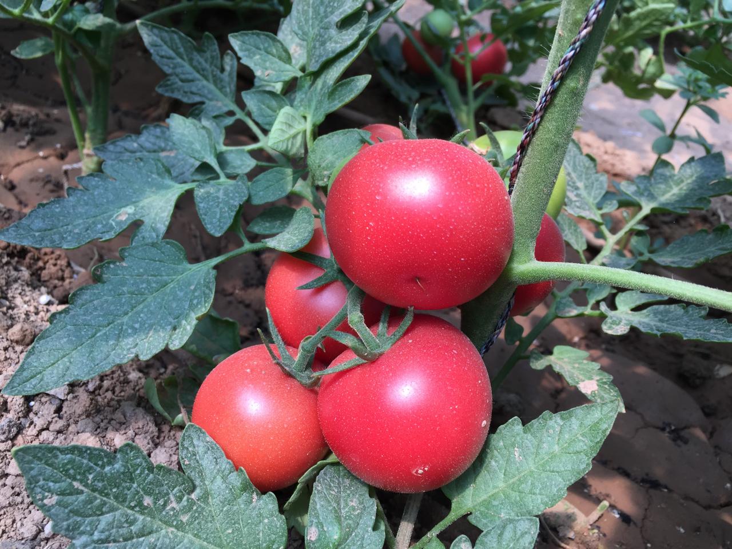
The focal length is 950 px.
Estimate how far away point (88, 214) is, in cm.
42.0
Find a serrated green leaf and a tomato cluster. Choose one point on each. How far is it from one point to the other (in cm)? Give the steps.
Serrated green leaf: at (530, 465), depth ≈ 38.1 cm
Tomato cluster: at (426, 370), depth ≈ 36.7 cm
Offset in the image plane ≈ 5.8 cm
Depth offset = 38.1 − 36.7 = 1.4 cm
Distance = √(offset in the image plane² + depth offset²) = √(5.8² + 1.4²) = 6.0 cm
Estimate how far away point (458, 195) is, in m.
0.354
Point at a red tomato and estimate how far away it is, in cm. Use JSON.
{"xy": [420, 222], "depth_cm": 35.3}
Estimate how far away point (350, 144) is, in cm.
41.6
